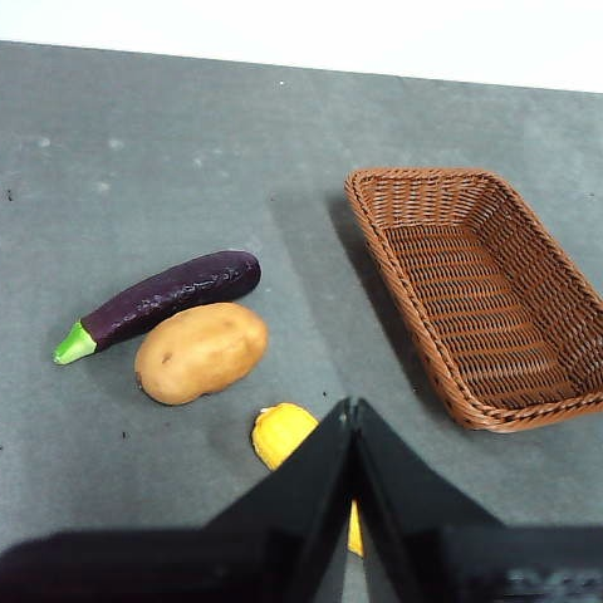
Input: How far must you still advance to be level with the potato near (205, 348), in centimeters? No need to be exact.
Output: 23 centimeters along the approach axis.
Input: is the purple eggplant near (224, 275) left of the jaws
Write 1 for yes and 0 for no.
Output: 1
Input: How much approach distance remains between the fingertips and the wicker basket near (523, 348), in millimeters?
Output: That'd be 364 millimeters.
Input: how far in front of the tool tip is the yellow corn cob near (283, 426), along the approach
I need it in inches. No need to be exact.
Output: I'd say 8 inches.
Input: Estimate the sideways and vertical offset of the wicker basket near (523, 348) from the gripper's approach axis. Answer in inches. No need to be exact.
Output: To center the wicker basket near (523, 348) on the tool axis, the gripper moves 6 inches to the right and 6 inches down.
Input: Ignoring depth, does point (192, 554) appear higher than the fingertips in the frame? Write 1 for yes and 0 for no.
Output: 0.
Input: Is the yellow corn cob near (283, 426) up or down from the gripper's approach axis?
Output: You'd move down.
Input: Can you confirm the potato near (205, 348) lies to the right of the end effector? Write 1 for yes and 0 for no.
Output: 0
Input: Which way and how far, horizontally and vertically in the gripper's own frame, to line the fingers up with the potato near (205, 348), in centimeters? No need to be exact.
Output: Aligning the claw with the potato near (205, 348) in the tool frame takes 10 centimeters to the left and 9 centimeters down.
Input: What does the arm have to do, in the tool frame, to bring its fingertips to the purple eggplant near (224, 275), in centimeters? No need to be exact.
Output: The gripper should go 10 centimeters to the left, 7 centimeters down and 32 centimeters forward.
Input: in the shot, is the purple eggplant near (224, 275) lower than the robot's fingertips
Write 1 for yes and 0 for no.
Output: 0.
